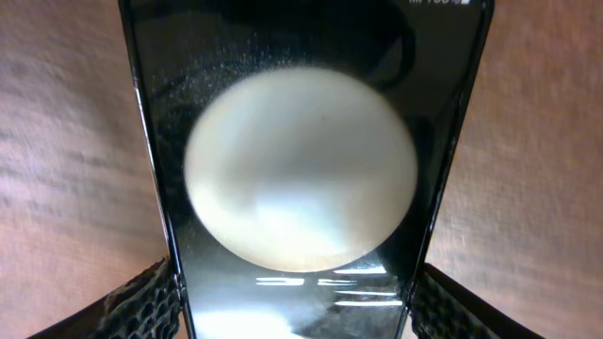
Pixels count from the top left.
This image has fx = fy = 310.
What's the straight distance from pixel (33, 24) over to pixel (500, 58), in cm? Use a full sentence.
The straight-line distance between pixel (33, 24) and pixel (500, 58) is 10.9 centimetres.
What's the camera depth reading for the phone near (301, 170), in cm? Use a full sentence.
The distance from the camera to the phone near (301, 170) is 7.4 centimetres.
Estimate depth: pixel (365, 108). I need it in cm. Use a full sentence.
The range from the camera to pixel (365, 108) is 6.9 centimetres.
Distance of pixel (33, 24) from the lens, in cm? Use a full sentence.
From where the picture was taken, pixel (33, 24) is about 6.8 centimetres away.
Depth reading at pixel (122, 62), in cm? Use a full sentence.
The distance from the camera to pixel (122, 62) comes out to 7.2 centimetres.
Distance from the phone near (301, 170) to pixel (122, 62), in cm? Use a full sentence.
The distance from pixel (122, 62) to the phone near (301, 170) is 5.0 centimetres.
